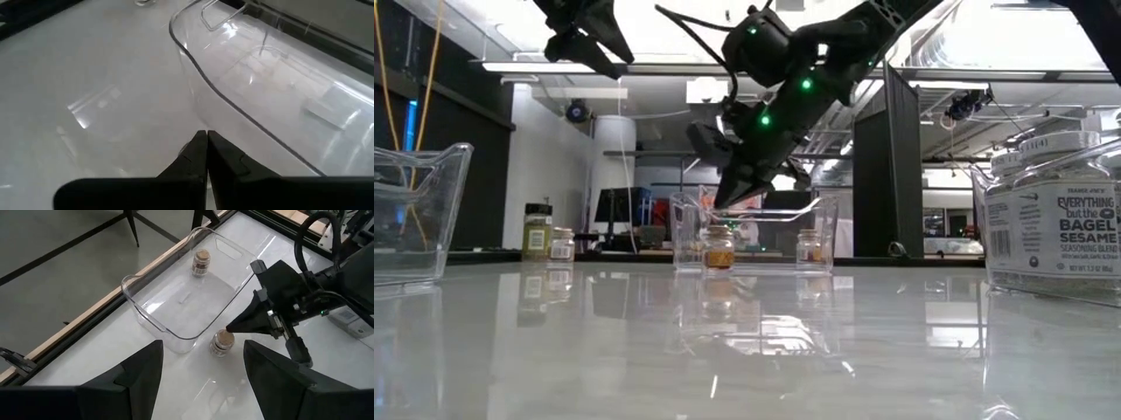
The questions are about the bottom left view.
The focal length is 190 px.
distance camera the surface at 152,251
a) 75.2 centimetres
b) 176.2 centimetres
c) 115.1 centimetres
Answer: b
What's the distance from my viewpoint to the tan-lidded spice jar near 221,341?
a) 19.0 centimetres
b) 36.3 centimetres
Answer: b
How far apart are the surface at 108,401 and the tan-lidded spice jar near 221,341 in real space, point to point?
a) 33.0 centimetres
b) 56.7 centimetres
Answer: a
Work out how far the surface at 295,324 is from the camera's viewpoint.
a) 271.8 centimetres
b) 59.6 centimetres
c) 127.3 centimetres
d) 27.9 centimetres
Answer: d
